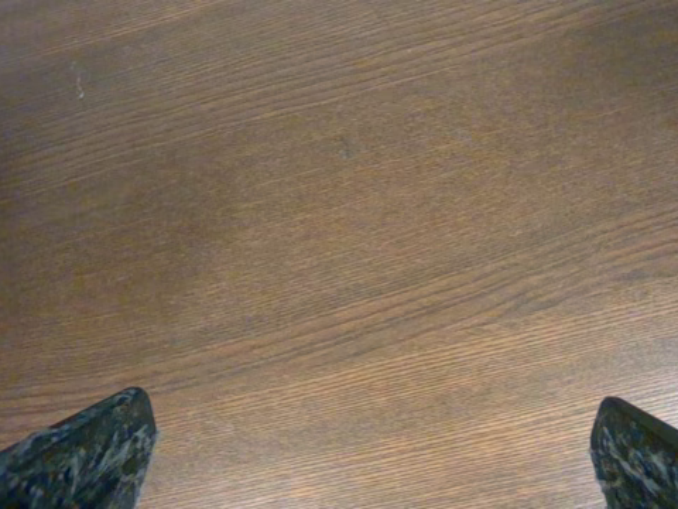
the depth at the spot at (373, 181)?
30.0 centimetres
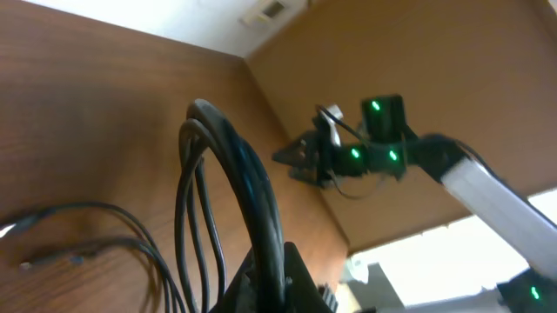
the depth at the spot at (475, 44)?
80.6 centimetres
